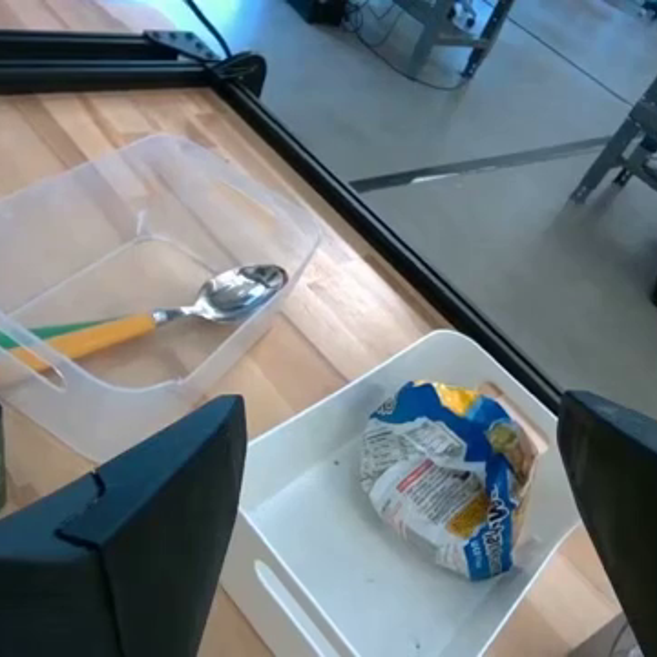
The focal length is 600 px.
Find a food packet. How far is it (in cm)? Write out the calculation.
Pixel: (446, 464)
Edge pixels: (427, 556), (461, 389)
Size in pixels = √((461 − 427)² + (556 − 389)²) = 170 px
True size ≈ 9.0 cm
Distance = focal length × true size / size in pixels = 600 × 9.0 / 170 = 31.8 cm
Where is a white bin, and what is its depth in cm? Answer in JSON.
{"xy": [97, 247], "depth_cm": 41.3}
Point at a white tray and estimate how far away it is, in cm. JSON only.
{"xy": [336, 592], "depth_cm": 32.1}
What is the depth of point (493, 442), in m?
0.306
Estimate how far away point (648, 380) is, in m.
2.157
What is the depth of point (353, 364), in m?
0.448
